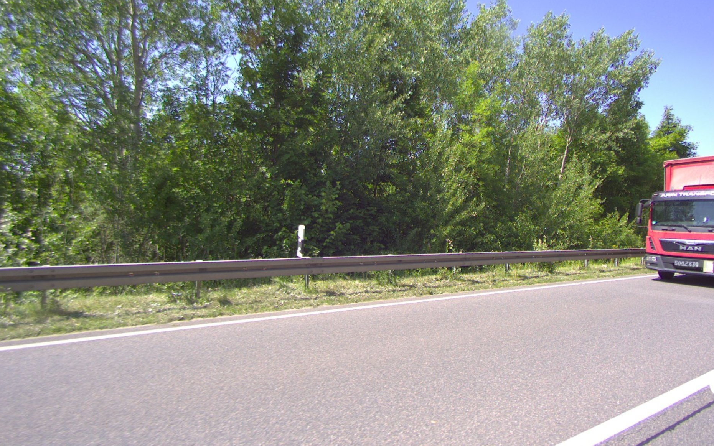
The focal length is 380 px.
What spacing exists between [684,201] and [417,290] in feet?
34.3

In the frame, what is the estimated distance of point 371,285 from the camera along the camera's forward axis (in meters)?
8.02

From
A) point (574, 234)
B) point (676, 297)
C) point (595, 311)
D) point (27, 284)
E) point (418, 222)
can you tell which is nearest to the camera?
point (27, 284)

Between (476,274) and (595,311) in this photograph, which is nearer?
(595,311)

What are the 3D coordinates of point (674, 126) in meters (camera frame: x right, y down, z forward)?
(21.25, -6.22, 25.08)

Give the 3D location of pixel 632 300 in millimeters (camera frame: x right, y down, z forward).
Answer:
(5485, 1492, 7442)

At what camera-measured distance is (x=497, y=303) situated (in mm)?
6929

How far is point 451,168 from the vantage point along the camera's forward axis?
13.0m

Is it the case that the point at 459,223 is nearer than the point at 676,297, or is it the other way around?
the point at 676,297

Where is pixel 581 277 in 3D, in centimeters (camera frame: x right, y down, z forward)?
(616, 145, 1029)

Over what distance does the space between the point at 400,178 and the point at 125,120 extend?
8027mm

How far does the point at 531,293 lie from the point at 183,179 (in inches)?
339

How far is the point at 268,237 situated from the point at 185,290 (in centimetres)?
424

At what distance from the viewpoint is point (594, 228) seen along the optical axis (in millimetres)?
18230

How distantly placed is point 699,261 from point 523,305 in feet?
26.0

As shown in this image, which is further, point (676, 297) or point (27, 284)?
point (676, 297)

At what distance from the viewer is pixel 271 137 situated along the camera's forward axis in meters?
14.0

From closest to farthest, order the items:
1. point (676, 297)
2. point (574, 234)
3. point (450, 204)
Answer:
point (676, 297)
point (450, 204)
point (574, 234)

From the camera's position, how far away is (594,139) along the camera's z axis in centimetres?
2035

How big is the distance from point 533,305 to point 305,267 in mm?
4212

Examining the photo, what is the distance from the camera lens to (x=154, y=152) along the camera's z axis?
8.89m

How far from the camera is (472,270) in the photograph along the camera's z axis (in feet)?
37.2

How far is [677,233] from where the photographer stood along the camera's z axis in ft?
36.4
